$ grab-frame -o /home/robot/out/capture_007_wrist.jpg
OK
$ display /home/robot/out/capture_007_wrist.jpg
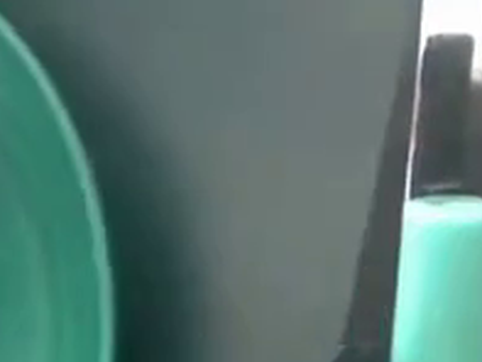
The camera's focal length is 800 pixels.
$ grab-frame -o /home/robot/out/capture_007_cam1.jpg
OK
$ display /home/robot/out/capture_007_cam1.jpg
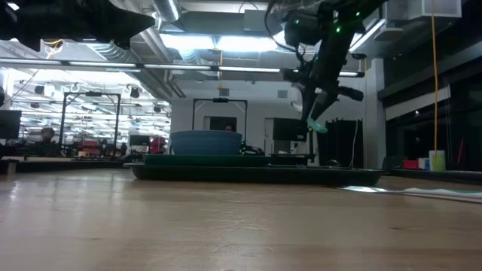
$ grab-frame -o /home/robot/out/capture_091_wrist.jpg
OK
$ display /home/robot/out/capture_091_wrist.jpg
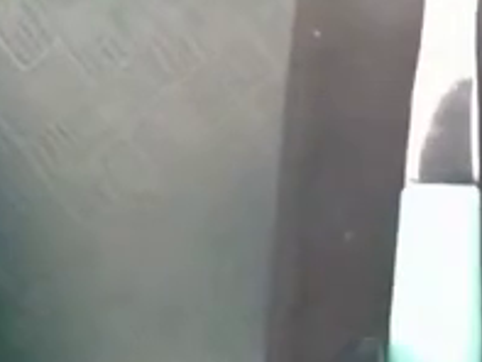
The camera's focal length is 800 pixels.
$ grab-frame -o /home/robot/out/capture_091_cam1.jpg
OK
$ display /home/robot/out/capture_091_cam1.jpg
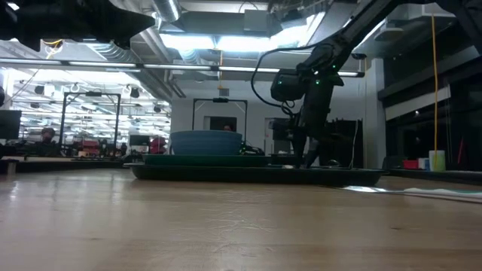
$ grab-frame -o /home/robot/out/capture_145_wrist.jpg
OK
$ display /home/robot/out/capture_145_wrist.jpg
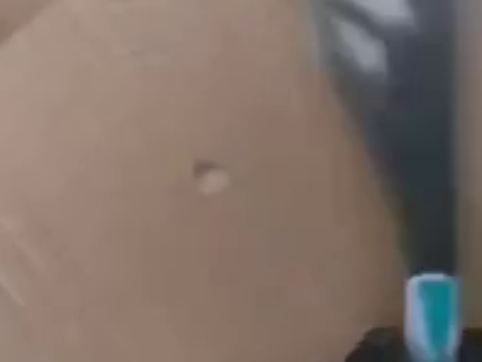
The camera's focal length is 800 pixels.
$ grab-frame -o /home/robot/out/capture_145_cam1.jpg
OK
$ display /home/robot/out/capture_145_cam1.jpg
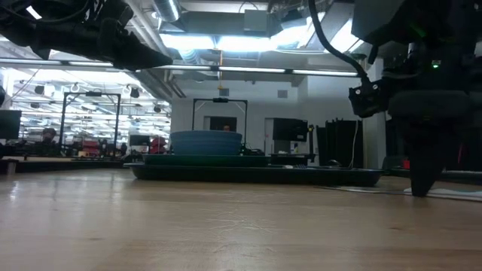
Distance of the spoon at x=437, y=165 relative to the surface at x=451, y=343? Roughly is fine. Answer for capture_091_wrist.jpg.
1 inch

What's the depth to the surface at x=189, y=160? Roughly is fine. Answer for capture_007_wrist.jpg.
10 inches

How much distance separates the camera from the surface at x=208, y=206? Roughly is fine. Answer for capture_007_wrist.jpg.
10 inches

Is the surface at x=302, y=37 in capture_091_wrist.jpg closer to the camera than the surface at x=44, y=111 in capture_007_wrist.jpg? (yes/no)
yes

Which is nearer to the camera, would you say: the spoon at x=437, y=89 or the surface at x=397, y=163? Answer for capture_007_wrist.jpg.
the spoon at x=437, y=89

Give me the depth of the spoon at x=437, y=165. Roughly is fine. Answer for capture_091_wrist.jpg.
4 inches

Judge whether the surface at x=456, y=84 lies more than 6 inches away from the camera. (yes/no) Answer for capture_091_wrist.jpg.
no

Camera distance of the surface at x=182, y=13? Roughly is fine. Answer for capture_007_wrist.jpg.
10 inches

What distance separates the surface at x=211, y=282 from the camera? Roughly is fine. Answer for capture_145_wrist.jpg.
4 inches

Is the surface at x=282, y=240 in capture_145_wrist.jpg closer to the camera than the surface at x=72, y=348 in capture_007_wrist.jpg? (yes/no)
yes

